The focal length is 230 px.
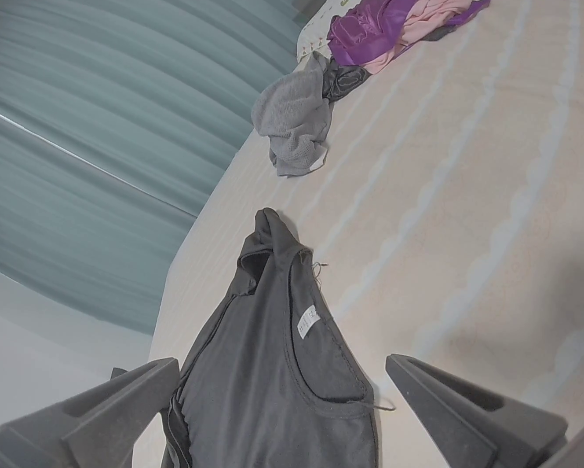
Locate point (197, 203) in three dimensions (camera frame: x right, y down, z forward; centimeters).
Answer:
(-69.2, -23.2, 159.3)

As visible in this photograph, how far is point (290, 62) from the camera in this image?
130.3cm

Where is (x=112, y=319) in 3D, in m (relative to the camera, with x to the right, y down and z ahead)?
(-1.884, 0.878, 1.876)

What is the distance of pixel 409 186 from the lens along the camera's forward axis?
20.5 cm

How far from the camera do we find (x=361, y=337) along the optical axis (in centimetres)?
17.4

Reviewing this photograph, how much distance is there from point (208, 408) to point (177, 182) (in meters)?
1.510

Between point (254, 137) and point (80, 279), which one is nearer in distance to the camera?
point (254, 137)

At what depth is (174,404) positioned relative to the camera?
1.147ft

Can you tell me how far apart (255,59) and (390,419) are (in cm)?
168.9

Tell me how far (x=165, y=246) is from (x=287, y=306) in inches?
68.70

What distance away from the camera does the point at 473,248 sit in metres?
0.135

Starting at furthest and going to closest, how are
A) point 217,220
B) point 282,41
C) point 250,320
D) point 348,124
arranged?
point 282,41 → point 217,220 → point 348,124 → point 250,320

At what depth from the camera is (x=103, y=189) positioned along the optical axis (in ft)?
4.306

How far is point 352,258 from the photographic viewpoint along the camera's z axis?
0.731 ft

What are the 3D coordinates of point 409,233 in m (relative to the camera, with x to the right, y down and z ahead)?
(0.101, -0.001, 0.184)

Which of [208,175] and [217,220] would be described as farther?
[208,175]

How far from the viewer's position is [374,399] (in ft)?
0.451

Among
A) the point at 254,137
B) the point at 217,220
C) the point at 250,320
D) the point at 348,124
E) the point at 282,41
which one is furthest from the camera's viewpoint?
the point at 282,41

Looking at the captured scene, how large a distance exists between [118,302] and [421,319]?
252.2 cm

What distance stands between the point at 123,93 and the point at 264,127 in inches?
54.17

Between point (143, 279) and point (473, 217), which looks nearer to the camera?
point (473, 217)

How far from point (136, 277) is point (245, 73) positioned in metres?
1.844

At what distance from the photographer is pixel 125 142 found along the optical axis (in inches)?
48.45
